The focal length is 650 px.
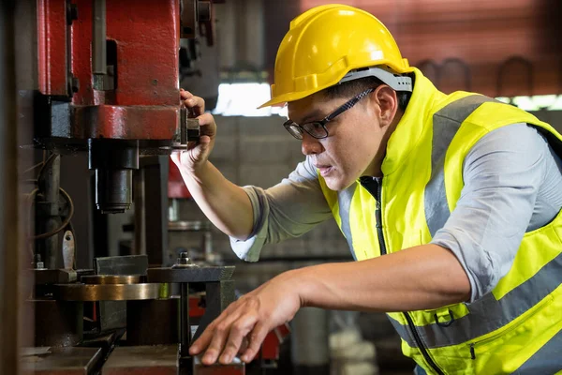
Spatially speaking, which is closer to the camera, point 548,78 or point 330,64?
point 330,64

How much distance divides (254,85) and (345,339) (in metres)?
2.26

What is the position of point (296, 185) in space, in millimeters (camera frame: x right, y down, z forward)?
(46, -7, 1943)

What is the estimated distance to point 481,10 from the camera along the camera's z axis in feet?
18.2

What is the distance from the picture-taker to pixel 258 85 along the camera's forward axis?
5605 mm

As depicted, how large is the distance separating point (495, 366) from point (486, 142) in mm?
494

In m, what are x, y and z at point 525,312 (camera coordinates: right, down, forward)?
(0.52, 0.27, 1.38)

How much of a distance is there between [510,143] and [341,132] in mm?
408

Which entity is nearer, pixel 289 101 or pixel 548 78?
pixel 289 101

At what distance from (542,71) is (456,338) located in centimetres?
471

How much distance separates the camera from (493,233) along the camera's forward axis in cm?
115

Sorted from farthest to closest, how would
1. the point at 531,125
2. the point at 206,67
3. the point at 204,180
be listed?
1. the point at 206,67
2. the point at 204,180
3. the point at 531,125

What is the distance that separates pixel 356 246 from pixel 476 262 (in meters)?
0.65

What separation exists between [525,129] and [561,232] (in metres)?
0.25

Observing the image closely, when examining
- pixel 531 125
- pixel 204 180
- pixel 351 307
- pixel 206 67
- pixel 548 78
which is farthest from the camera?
pixel 548 78

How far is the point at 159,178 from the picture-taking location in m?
2.73

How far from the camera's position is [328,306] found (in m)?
1.04

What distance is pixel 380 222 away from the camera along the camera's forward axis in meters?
1.59

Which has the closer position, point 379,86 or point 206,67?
point 379,86

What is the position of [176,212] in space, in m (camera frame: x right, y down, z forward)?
(-0.75, 0.18, 4.70)

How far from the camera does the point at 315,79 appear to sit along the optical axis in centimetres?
153

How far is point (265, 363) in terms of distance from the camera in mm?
3633

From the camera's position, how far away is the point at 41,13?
1023mm
